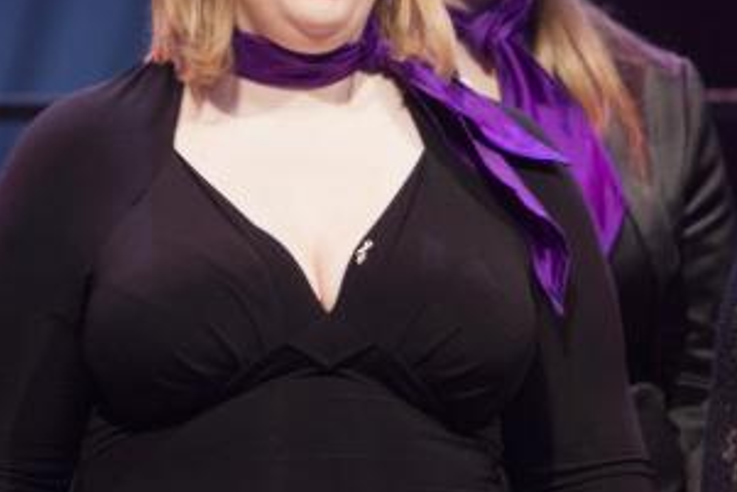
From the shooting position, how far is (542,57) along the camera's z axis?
309 inches

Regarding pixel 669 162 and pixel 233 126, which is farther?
pixel 669 162

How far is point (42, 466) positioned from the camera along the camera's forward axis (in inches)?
254

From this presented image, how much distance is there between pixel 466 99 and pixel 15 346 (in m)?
0.62

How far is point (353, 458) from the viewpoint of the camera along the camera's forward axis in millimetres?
6206

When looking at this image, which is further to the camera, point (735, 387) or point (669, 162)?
point (669, 162)

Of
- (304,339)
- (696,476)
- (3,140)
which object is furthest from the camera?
(3,140)

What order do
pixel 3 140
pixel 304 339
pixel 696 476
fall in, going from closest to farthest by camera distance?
pixel 304 339 < pixel 696 476 < pixel 3 140

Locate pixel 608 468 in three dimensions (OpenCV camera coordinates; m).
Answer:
(0.26, 0.24, 6.49)

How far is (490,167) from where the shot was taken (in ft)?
21.4

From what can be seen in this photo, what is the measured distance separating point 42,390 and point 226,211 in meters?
0.28

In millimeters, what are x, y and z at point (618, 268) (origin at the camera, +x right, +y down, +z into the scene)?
(315, 28, 7532)

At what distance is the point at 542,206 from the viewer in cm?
654

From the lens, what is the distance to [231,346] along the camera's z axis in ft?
20.4

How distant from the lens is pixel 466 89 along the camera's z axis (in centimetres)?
679

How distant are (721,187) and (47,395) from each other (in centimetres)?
171

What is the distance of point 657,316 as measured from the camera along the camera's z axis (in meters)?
7.67

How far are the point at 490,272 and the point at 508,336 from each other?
0.09 metres

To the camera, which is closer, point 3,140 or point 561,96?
point 561,96

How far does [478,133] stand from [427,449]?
47cm

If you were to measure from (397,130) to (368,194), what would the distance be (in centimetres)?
17

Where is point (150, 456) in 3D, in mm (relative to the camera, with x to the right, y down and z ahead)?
(-230, 222, 6286)

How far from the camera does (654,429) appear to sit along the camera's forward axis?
748 cm
